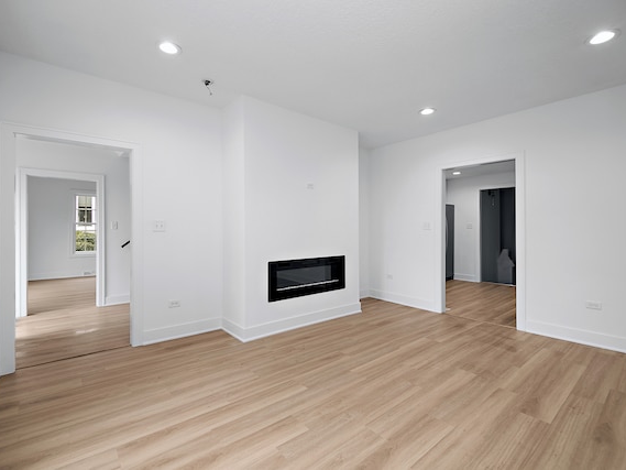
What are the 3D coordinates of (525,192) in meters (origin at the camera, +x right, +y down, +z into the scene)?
(2.54, -0.52, 3.77)

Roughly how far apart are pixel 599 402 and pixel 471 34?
2795mm

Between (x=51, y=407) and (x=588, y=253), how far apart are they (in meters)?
4.99

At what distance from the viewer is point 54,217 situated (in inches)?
309

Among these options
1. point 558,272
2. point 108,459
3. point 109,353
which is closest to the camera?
point 108,459

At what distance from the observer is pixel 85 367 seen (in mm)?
2677

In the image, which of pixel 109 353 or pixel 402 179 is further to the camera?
pixel 402 179

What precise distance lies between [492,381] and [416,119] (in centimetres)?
316

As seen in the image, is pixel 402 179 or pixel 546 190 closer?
pixel 546 190

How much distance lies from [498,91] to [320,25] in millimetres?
2183

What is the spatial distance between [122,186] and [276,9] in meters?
4.46

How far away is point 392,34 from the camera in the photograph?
2324 millimetres

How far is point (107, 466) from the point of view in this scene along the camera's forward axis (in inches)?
60.4

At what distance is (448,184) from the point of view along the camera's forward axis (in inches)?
306

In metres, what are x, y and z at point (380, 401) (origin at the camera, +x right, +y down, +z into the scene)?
(0.47, 1.17, 2.19)

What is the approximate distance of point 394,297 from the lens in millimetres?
5189

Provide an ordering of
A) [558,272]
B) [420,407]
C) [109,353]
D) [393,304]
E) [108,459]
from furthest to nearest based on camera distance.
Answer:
[393,304] > [558,272] > [109,353] > [420,407] > [108,459]

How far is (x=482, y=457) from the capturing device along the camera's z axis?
65.6 inches

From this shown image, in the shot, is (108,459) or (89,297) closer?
(108,459)

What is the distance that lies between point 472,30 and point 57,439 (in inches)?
149

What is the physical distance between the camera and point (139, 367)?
269 cm

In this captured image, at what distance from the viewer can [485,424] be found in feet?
6.40

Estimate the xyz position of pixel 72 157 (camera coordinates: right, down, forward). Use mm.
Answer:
(-4010, -1282, 5018)
